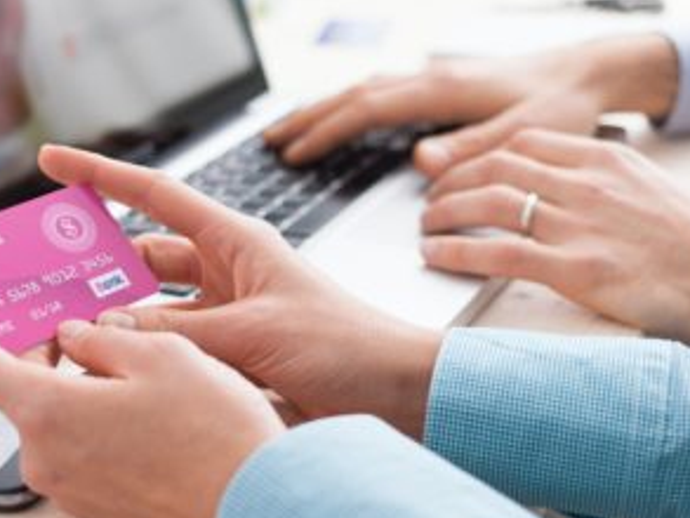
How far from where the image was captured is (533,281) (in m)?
0.89

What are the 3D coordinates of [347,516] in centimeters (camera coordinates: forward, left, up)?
(60, 0, -10)

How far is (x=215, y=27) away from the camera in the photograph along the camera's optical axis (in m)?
1.17

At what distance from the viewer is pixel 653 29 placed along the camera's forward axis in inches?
47.4

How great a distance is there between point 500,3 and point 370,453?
924mm

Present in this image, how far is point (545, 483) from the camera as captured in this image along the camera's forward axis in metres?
0.73

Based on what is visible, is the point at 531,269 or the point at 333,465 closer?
the point at 333,465

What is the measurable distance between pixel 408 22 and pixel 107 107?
0.47 m

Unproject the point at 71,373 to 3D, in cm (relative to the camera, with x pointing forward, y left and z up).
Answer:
(70, 13, -5)

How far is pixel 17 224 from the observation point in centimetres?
76

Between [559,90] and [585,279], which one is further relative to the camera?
[559,90]

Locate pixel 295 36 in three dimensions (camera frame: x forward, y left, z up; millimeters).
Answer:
(1402, 48, 214)

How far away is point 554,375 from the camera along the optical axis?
74 cm

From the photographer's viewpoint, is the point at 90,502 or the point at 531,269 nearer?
the point at 90,502

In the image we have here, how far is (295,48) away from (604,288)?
1.87 ft

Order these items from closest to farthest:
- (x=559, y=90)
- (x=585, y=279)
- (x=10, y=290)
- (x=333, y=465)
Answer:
(x=333, y=465) < (x=10, y=290) < (x=585, y=279) < (x=559, y=90)

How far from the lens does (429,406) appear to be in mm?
728

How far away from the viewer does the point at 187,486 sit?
63cm

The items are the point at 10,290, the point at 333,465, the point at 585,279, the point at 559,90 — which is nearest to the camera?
the point at 333,465

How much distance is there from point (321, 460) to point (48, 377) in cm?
13

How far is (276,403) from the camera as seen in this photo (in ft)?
2.48

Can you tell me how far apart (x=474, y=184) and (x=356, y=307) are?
25 centimetres

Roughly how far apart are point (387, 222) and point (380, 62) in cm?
37
